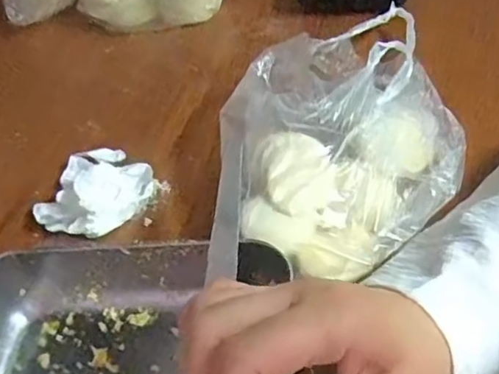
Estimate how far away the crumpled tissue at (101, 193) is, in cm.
41.0
